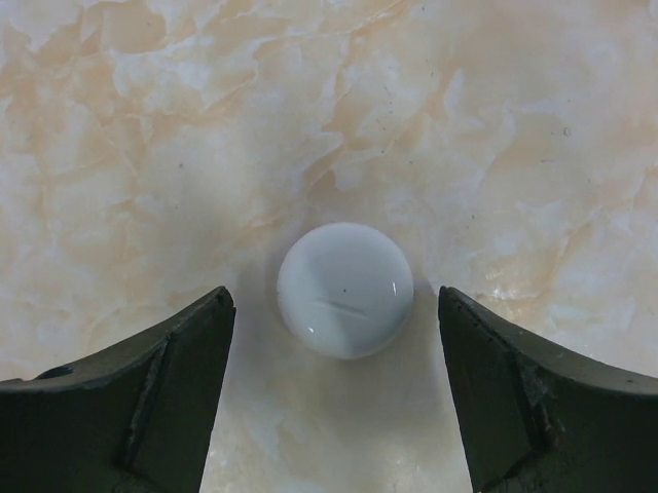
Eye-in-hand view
Depth comparison between pixel column 516, row 76 and pixel column 169, row 343: which is farther?

Pixel column 516, row 76.

How far does pixel column 239, row 217 lie from the point of view of this shot, in inches?

Approximately 6.4 inches.

How far is pixel column 286, row 76 from me, looking through this camera, in inches?

Approximately 6.5 inches.

What is the depth value of pixel column 421, row 455, in inches?

Approximately 6.0 inches.

